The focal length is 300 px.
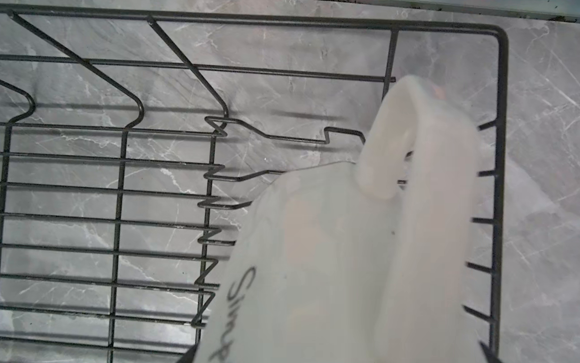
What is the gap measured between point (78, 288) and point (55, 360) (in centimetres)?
6.5

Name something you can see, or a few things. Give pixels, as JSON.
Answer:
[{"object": "white mug", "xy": [328, 289]}]

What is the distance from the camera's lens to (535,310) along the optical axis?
0.24 meters

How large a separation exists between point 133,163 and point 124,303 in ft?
0.40

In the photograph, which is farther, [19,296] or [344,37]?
[19,296]

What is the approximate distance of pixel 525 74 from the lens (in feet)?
0.82

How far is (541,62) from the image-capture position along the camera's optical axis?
24.8 cm

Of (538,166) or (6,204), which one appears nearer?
(538,166)

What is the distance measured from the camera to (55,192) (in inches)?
12.66

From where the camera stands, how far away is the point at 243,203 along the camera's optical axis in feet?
0.94

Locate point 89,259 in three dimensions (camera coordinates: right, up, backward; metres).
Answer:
(-0.182, -0.069, -0.312)

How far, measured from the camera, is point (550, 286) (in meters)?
0.24

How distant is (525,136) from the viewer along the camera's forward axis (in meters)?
0.25

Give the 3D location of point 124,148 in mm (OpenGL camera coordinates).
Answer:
(-150, 28, -310)

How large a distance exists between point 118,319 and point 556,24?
48.0 centimetres

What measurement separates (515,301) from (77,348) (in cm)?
40.3

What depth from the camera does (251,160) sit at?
289 millimetres
